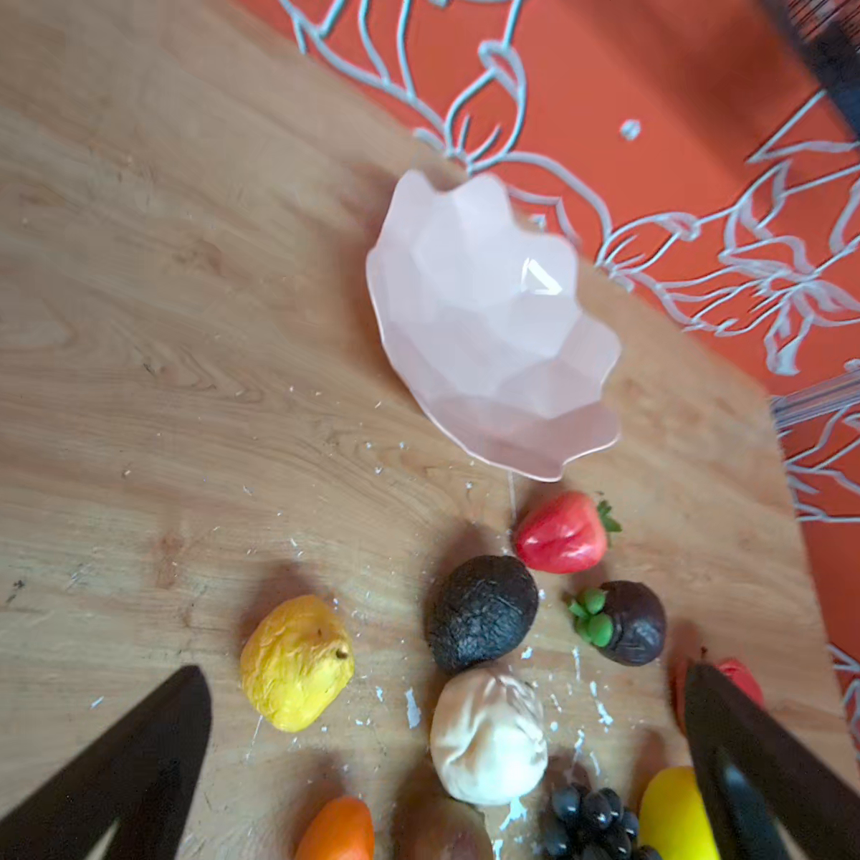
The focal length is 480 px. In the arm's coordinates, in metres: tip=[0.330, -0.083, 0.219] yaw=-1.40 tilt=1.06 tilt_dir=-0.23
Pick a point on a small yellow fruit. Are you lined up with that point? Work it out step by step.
Small yellow fruit: pixel (296, 655)
Where the gripper would land if lowered straight down: (215, 680)
Error right in the image ≈ 0.025 m
Error up in the image ≈ 0.010 m
Image right, in the arm's axes = (cos(yaw), sin(yaw)) = (cos(-1.40), sin(-1.40)) = (0.170, -0.985)
Image up, in the arm's axes = (-sin(yaw), cos(yaw)) = (0.985, 0.170)
Move = error right × image right + error up × image up = 0.025 × (0.170, -0.985) + 0.010 × (0.985, 0.170) = (0.014, -0.023) m
Target = tip + move = (0.330, -0.083) + (0.014, -0.023) = (0.344, -0.106) m
Distance to move = √(0.014² + (-0.023)²) = 0.027 m
Lined up (within 0.02 m)? 0.027 ≥ 0.02, so no
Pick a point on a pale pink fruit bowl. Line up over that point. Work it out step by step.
Pale pink fruit bowl: pixel (501, 356)
Where the gripper would land if lowered straight down: (215, 680)
Error right in the image ≈ 0.198 m
Error up in the image ≈ 0.248 m
Image right, in the arm's axes = (cos(yaw), sin(yaw)) = (cos(-1.40), sin(-1.40)) = (0.170, -0.985)
Image up, in the arm's axes = (-sin(yaw), cos(yaw)) = (0.985, 0.170)
Move = error right × image right + error up × image up = 0.198 × (0.170, -0.985) + 0.248 × (0.985, 0.170) = (0.278, -0.153) m
Target = tip + move = (0.330, -0.083) + (0.278, -0.153) = (0.608, -0.236) m
Distance to move = √(0.278² + (-0.153)²) = 0.317 m
Already lined up (within 0.02 m)? 0.317 ≥ 0.02, so no
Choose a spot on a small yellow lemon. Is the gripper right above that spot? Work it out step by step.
Small yellow lemon: pixel (673, 822)
Where the gripper would land if lowered straight down: (215, 680)
Error right in the image ≈ 0.319 m
Error up in the image ≈ -0.087 m
Image right, in the arm's axes = (cos(yaw), sin(yaw)) = (cos(-1.40), sin(-1.40)) = (0.170, -0.985)
Image up, in the arm's axes = (-sin(yaw), cos(yaw)) = (0.985, 0.170)
Move = error right × image right + error up × image up = 0.319 × (0.170, -0.985) + (-0.087) × (0.985, 0.170) = (-0.031, -0.329) m
Target = tip + move = (0.330, -0.083) + (-0.031, -0.329) = (0.299, -0.412) m
Distance to move = √((-0.031)² + (-0.329)²) = 0.330 m
Lined up (within 0.02 m)? 0.330 ≥ 0.02, so no
